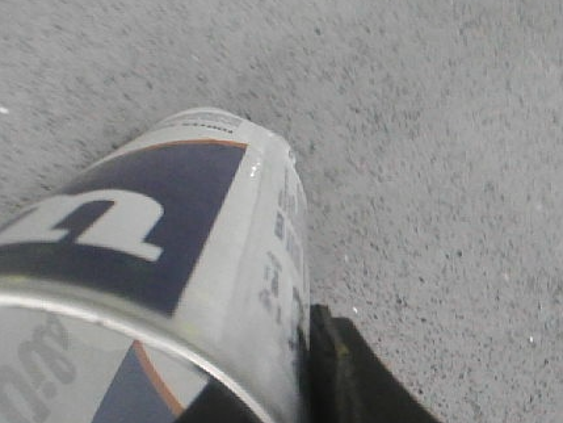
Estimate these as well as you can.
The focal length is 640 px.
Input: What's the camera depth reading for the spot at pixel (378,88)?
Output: 35.7 cm
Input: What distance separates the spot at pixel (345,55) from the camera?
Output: 35.7 cm
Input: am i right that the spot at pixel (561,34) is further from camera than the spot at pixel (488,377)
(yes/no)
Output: yes
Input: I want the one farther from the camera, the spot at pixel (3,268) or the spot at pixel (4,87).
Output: the spot at pixel (4,87)
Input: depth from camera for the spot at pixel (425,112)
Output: 36.0 cm
